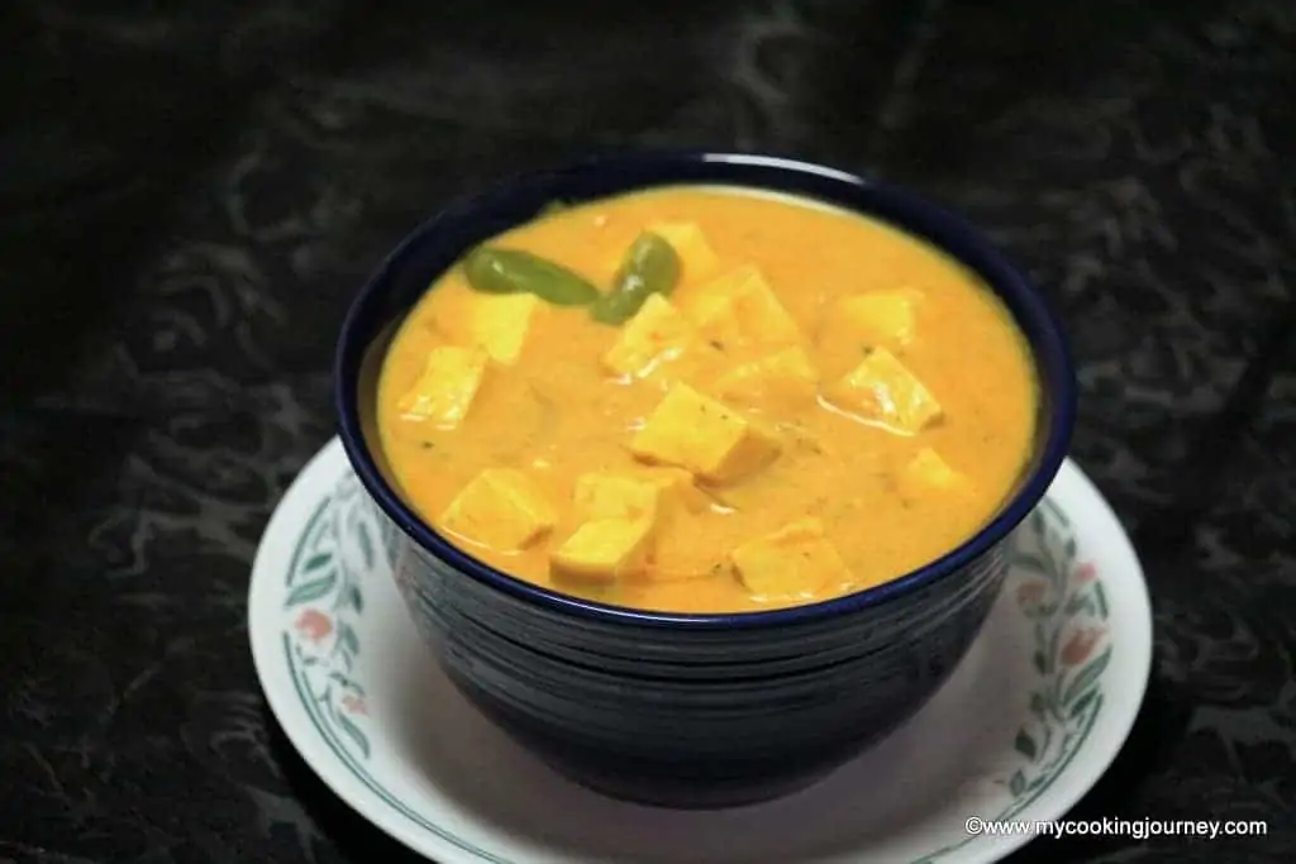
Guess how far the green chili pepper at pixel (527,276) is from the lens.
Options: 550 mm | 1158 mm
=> 550 mm
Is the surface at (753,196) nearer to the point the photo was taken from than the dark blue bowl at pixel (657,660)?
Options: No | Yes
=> No
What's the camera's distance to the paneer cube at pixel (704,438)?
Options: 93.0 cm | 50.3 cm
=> 50.3 cm
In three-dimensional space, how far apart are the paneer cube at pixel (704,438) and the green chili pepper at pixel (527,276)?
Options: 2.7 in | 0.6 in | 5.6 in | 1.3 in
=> 2.7 in
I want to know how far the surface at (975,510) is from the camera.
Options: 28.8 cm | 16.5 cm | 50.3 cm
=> 50.3 cm
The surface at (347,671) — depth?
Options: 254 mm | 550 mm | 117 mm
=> 550 mm
